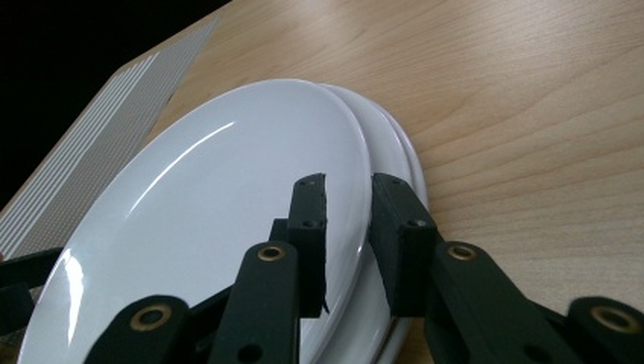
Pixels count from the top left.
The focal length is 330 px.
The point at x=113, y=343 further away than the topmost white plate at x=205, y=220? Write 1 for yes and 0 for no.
0
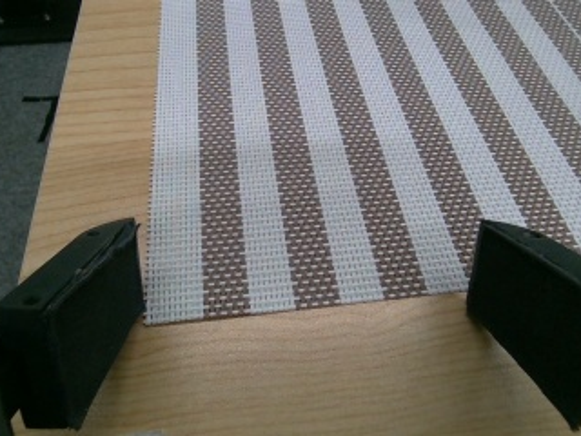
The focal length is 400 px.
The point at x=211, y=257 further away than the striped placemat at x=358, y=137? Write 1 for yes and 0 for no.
0
